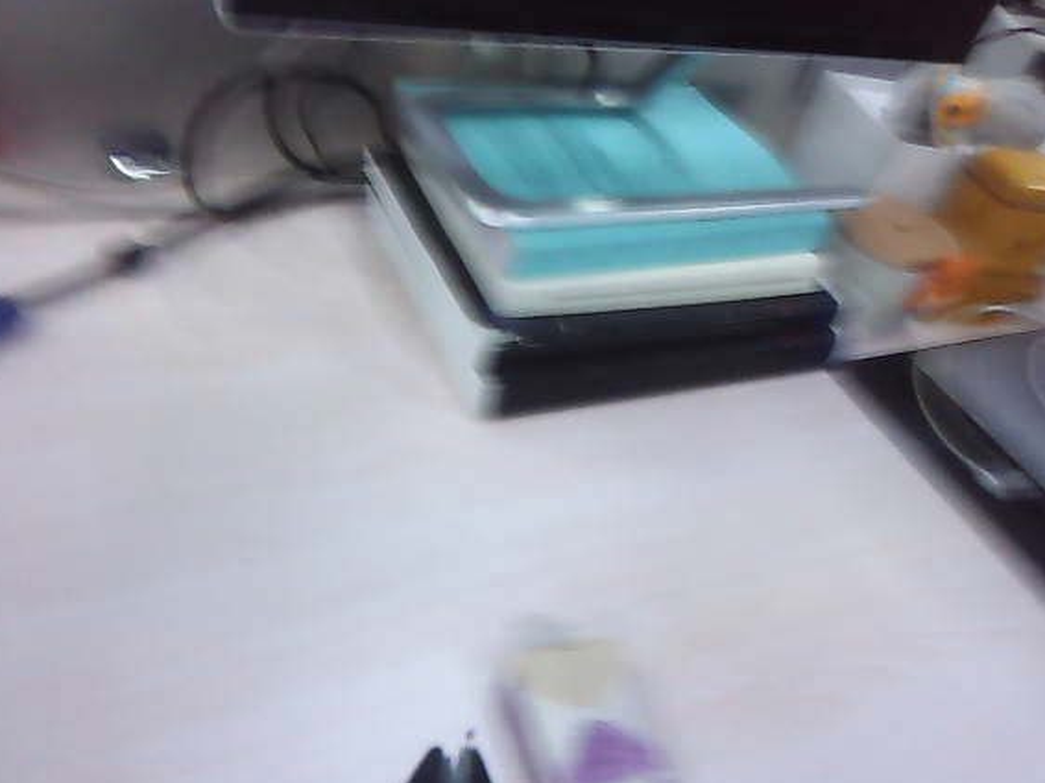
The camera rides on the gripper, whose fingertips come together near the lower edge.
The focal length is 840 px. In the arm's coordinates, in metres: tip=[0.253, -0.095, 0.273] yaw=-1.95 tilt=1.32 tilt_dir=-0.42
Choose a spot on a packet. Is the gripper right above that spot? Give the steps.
Packet: pixel (591, 737)
Where the gripper would land: below the picture
Error right in the picture ≈ 0.070 m
Error up in the picture ≈ 0.127 m
Picture right, in the arm's axes = (cos(yaw), sin(yaw)) = (cos(-1.95), sin(-1.95)) = (-0.370, -0.929)
Picture up, in the arm's axes = (-sin(yaw), cos(yaw)) = (0.929, -0.370)
Move = error right * picture right + error up * picture up = 0.070 * (-0.370, -0.929) + 0.127 * (0.929, -0.370) = (0.092, -0.112) m
Target = tip + move = (0.253, -0.095) + (0.092, -0.112) = (0.345, -0.207) m
Length of the move = sqrt(0.092^2 + (-0.112)^2) = 0.145 m
Lined up (within 0.02 m)? 0.145 >= 0.02, so no
